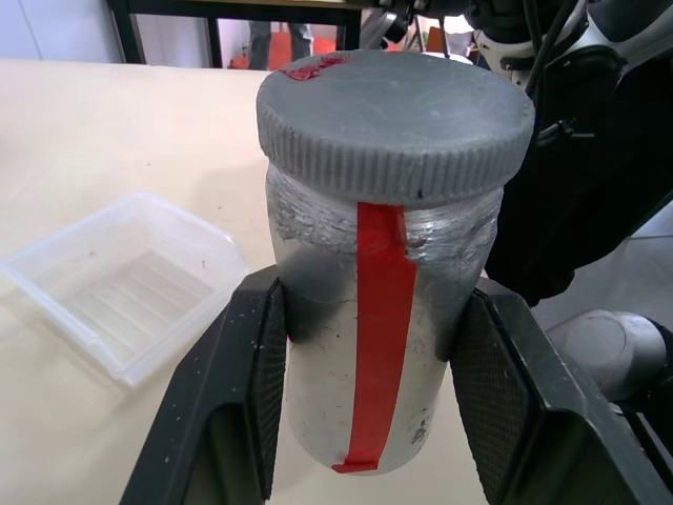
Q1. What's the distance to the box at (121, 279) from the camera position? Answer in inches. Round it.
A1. 11 in

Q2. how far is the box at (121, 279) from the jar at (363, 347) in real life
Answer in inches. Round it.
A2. 10 in

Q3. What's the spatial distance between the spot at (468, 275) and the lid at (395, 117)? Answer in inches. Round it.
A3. 1 in

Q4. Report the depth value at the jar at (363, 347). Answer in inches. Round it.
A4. 3 in

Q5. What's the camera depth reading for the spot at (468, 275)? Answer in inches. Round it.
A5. 3 in

